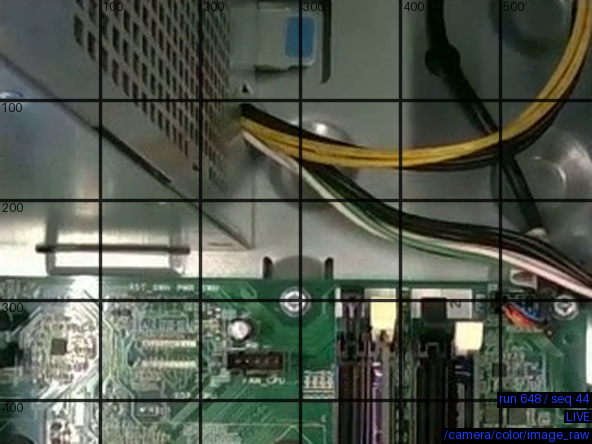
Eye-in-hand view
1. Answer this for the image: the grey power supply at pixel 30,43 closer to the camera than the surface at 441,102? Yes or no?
yes
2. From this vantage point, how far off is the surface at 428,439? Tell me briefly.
183 millimeters, roughly.
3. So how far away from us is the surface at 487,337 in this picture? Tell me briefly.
Somewhere near 193 millimeters.
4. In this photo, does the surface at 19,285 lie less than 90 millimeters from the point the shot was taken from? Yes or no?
no
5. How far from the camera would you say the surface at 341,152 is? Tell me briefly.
Roughly 182 millimeters from the viewpoint.
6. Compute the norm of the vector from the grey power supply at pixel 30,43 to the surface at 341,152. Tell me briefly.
About 116 millimeters, straight-line.
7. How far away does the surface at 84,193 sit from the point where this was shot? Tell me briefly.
Estimated at 130 millimeters.
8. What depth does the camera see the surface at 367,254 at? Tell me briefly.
207 millimeters, roughly.
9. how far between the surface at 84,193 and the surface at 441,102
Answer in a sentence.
I'd say 117 millimeters.
